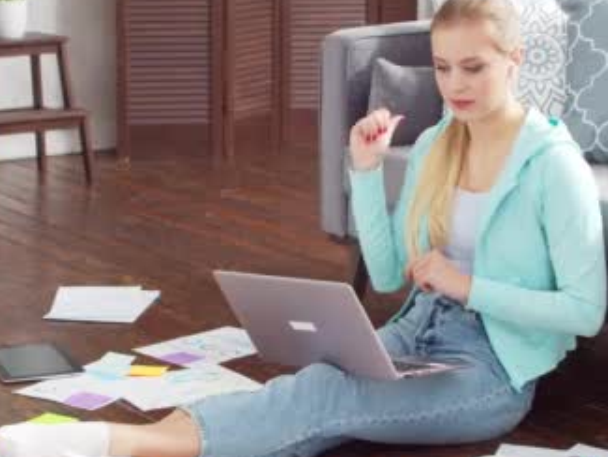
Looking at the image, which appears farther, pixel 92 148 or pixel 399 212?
pixel 92 148

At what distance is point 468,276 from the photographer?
2.87 m

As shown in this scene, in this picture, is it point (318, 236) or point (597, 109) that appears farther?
point (318, 236)

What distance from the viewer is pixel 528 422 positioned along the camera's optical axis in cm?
313

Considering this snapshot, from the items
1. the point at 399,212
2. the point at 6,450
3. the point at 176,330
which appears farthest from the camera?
the point at 176,330

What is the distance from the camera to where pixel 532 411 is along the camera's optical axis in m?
3.20

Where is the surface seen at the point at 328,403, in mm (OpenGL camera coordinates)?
(42, -301, -2748)

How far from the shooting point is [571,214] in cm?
285

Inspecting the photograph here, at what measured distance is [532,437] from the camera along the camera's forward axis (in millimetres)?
3042

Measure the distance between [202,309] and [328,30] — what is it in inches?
94.7

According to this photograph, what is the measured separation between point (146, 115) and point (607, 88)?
2.61m

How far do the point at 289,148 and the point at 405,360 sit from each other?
3.25 metres

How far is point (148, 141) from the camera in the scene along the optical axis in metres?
5.85

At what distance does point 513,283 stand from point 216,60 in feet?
10.1

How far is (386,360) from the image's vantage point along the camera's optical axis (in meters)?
2.67

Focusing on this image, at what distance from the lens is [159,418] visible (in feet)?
10.2

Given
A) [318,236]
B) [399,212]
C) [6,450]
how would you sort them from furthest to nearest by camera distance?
[318,236] → [399,212] → [6,450]

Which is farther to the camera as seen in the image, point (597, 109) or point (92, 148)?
point (92, 148)

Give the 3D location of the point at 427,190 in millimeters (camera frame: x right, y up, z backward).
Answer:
(231, 72, -2990)

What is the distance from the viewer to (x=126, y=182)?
5418 millimetres

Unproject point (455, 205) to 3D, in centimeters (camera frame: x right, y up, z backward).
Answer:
(28, 4, -297)

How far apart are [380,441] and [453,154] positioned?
552 mm

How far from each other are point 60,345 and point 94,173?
198 cm
